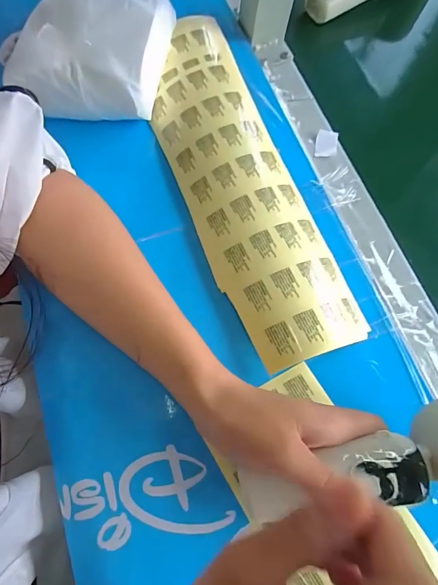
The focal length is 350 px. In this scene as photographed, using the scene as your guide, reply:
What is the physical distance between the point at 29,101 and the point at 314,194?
244mm

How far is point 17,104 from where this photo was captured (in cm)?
22.4

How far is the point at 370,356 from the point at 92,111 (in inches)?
13.34

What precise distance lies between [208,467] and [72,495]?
0.345 feet

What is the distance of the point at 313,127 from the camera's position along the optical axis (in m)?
0.390

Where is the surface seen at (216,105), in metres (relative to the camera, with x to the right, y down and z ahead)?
(-0.010, -0.171, 0.350)

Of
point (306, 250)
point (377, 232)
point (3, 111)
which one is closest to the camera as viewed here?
point (3, 111)

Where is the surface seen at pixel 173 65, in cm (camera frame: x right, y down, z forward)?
(-5.3, -22.5, 37.6)

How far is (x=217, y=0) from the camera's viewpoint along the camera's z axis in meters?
0.447

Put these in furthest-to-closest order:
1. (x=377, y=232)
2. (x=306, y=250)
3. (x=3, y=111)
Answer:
(x=377, y=232) → (x=306, y=250) → (x=3, y=111)

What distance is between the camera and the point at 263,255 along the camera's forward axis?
29.1cm

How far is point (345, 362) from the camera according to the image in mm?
290

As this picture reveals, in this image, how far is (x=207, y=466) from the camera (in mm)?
247

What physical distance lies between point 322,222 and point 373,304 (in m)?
0.083

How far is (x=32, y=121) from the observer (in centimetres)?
23.3

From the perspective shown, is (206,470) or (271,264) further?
(271,264)

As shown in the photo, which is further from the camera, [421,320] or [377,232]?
[377,232]

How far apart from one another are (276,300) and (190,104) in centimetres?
21.5

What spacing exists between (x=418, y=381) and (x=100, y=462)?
0.252 meters

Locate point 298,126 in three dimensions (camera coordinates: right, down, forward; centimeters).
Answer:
(7.2, -16.1, 38.9)

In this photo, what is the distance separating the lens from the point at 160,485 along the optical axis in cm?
23.8

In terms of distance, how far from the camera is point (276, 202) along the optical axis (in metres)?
0.314

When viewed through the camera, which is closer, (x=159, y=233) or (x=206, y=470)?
(x=206, y=470)
